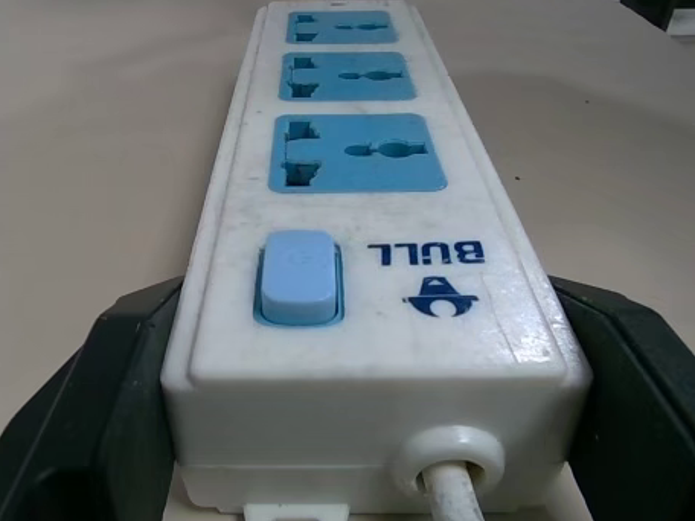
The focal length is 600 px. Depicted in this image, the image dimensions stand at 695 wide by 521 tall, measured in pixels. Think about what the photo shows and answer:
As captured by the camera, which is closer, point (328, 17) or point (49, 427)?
point (49, 427)

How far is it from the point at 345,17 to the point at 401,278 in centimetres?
13.8

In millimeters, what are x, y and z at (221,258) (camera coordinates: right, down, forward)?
(-20, 0, 93)

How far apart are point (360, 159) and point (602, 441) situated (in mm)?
67

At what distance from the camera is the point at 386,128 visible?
130 mm

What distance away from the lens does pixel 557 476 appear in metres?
0.091

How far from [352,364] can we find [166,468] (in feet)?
0.095

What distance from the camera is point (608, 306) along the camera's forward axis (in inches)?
3.23

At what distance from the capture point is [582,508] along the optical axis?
0.100 metres

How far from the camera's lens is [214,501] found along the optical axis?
0.301ft

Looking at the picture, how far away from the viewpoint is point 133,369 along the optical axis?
0.225ft

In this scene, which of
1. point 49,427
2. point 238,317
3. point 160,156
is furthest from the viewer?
point 160,156

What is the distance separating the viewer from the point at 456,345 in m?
0.081

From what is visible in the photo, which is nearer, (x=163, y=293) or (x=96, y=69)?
(x=163, y=293)

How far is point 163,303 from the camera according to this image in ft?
0.276

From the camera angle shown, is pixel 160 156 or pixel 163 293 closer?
pixel 163 293

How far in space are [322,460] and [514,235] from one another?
0.047 metres

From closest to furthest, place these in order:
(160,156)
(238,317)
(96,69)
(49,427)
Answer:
(49,427) < (238,317) < (160,156) < (96,69)

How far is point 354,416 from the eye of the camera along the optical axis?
8.0 centimetres

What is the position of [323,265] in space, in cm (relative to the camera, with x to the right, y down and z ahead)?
(-0.3, 0.1, 8.7)

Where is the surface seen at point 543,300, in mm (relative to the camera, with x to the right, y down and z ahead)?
(28, 6, 88)

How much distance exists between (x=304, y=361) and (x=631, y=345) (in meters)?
0.040
